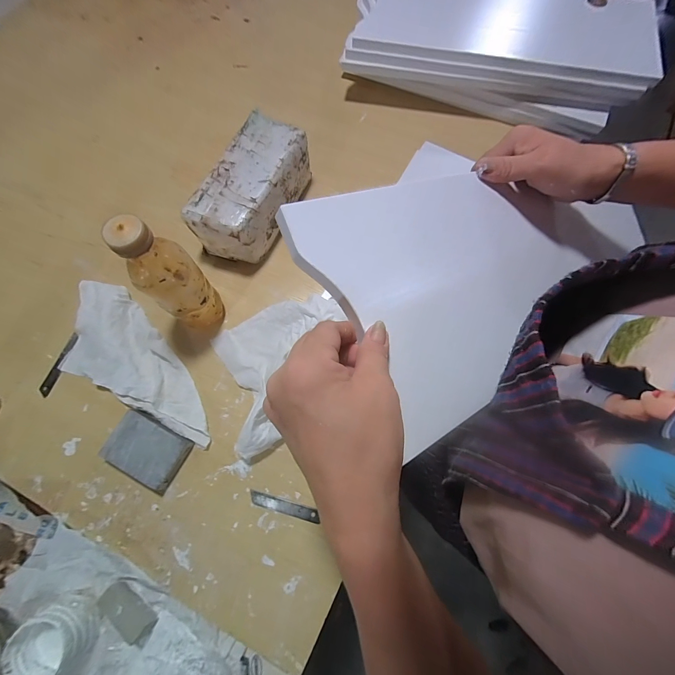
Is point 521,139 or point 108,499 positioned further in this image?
point 108,499

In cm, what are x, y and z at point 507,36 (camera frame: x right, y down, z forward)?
(34.2, -60.6, 61.5)

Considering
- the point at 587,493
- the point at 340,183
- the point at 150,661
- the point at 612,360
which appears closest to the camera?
the point at 587,493

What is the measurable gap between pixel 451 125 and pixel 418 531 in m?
0.756

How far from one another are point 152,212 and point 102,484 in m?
0.449

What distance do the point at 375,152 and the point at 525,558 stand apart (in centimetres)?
63.7

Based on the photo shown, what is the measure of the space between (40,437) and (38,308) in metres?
0.209

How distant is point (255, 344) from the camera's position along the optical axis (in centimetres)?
47.4

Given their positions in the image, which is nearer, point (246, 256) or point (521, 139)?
point (521, 139)

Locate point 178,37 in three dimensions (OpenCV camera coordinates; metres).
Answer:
(-0.352, -0.665, 0.675)

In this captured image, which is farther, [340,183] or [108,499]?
[340,183]

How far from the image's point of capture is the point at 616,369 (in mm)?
184

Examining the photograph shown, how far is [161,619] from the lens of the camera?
0.380m

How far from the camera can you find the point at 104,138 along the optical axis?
0.594 m

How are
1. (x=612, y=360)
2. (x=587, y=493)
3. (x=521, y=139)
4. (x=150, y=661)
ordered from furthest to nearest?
(x=150, y=661), (x=521, y=139), (x=612, y=360), (x=587, y=493)

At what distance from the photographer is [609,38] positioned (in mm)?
601

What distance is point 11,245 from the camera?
1.727 feet

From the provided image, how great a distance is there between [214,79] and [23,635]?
0.937m

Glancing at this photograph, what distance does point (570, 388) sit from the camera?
202mm

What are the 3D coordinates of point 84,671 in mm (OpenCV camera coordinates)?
(-305, 403, 368)

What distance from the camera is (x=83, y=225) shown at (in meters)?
0.540

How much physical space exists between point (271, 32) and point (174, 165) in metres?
0.407

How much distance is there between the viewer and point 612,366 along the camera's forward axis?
188mm
